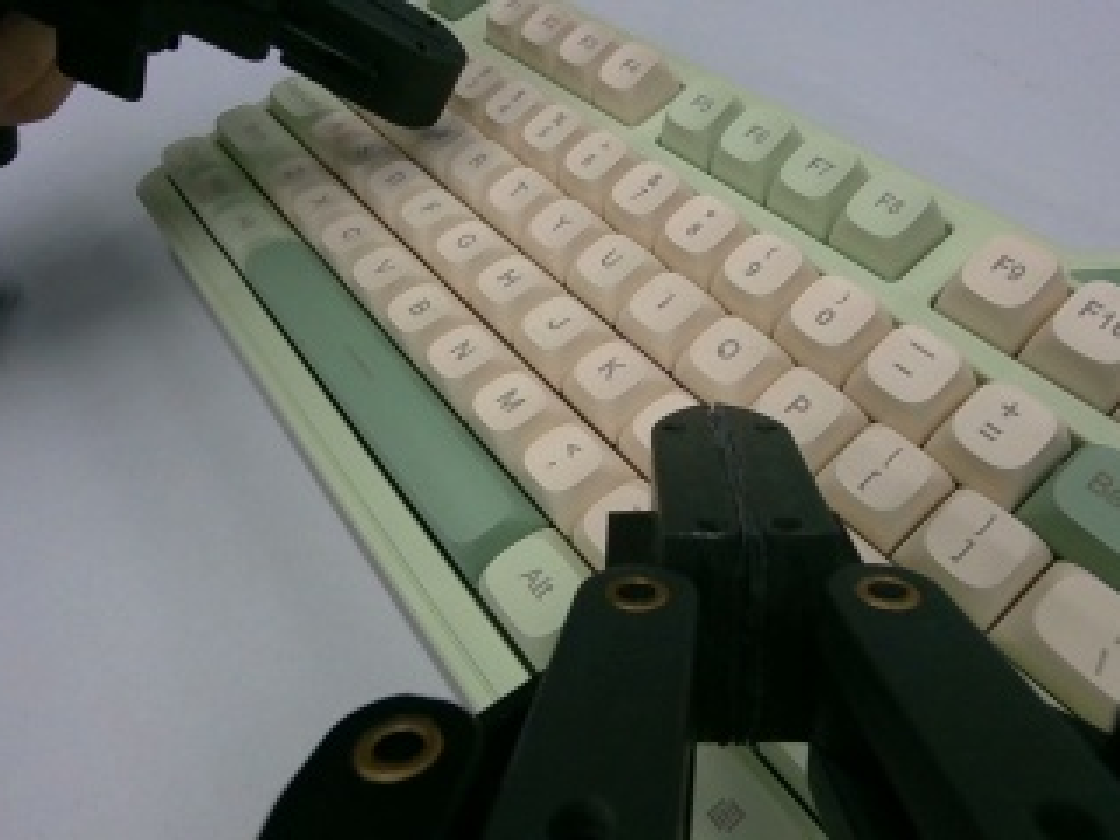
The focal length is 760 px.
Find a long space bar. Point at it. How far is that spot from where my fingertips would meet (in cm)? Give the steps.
Where the fingertips would meet: pixel (706, 463), depth ≈ 11.2 cm
Long space bar: pixel (481, 516), depth ≈ 14.0 cm
Ahead = object depth - fingertip depth = 14.0 - 11.2 = 2.8 cm
Right of the fingertips ≈ -3.9 cm
Down from the fingertips ≈ 1.1 cm
Distance = √(ahead² + right² + down²) = √(2.8² + (-3.9)² + 1.1²) = 4.9 cm
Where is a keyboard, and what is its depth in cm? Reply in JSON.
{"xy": [617, 253], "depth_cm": 16.9}
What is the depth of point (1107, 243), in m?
0.189
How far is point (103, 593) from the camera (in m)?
0.177
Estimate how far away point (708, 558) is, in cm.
7.3
